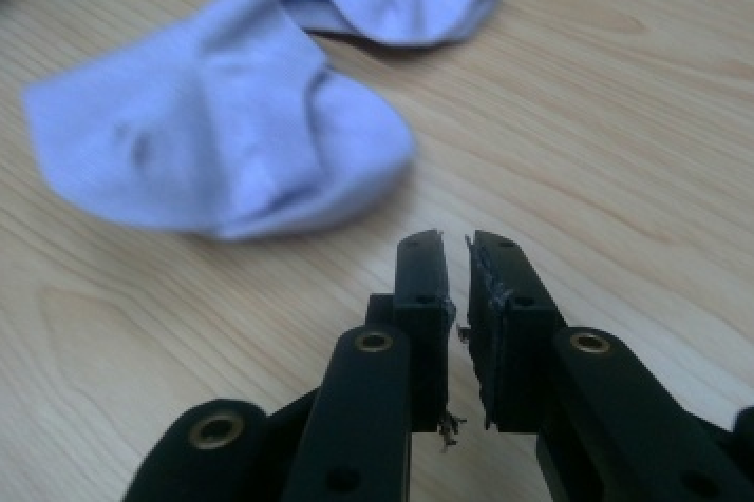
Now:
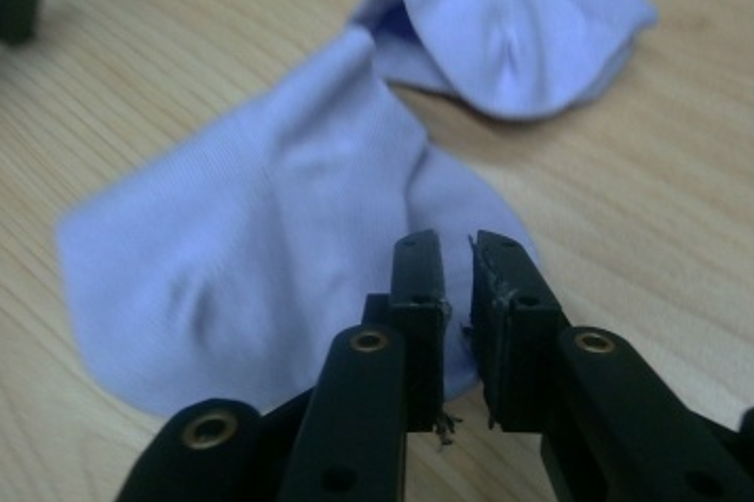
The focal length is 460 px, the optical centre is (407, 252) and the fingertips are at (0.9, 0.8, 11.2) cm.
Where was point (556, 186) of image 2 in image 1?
[435, 100]
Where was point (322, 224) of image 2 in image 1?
[239, 108]
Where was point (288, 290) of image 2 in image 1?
[211, 151]
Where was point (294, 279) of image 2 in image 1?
[216, 144]
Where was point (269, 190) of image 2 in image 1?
[195, 80]
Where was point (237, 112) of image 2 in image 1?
[168, 26]
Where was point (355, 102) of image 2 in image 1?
[266, 27]
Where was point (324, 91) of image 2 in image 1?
[240, 15]
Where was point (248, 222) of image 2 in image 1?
[178, 98]
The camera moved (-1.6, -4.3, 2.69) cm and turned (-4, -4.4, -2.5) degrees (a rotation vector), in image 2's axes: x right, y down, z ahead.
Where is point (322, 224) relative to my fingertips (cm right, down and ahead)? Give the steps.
Match in image 1: (239, 108)
Lens distortion: small
Without the rotation = (239, 108) rotated by (4, 4.4, 2.5) degrees = (281, 69)
Disparity in y = 69 - 224 = -155 px
Pixels from centre = 69 - 252 = -183 px
Depth = (focal length * move down - pixels from centre * move ahead) / disparity = (460 * (-4.3) - (-183) * 2.69) / (-155) = (-1978 - (-492.27)) / (-155) = -1485.73 / (-155) = 9.6 cm
Right of the camera = (x - centre x) * depth / focal length = (322 - 407) * 9.6 / 460 = -1.8 cm
Down from the camera = (y - centre y) * depth / focal length = (224 - 252) * 9.6 / 460 = -0.6 cm
From the fingertips = (right, down, depth) - fingertips = (-1.8, -0.6, 9.6) - (0.9, 0.8, 11.2) = (-2.7, -1.4, -1.6) cm
If I closed now, would that point be between the fingertips? no
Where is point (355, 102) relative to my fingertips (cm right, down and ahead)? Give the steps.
Match in image 1: (266, 27)
Lens distortion: small
Without the rotation = (266, 27) rotated by (4, 4.4, 2.5) degrees = (310, -15)
Disparity in y = -15 - 102 = -117 px
Pixels from centre = -15 - 252 = -267 px
Depth = (focal length * move down - pixels from centre * move ahead) / disparity = (460 * (-4.3) - (-267) * 2.69) / (-117) = (-1978 - (-718.23)) / (-117) = -1259.77 / (-117) = 10.8 cm
Right of the camera = (x - centre x) * depth / focal length = (355 - 407) * 10.8 / 460 = -1.2 cm
Down from the camera = (y - centre y) * depth / focal length = (102 - 252) * 10.8 / 460 = -3.5 cm
From the fingertips = (right, down, depth) - fingertips = (-1.2, -3.5, 10.8) - (0.9, 0.8, 11.2) = (-2.1, -4.3, -0.4) cm
If I closed now, would that point be between the fingertips? no
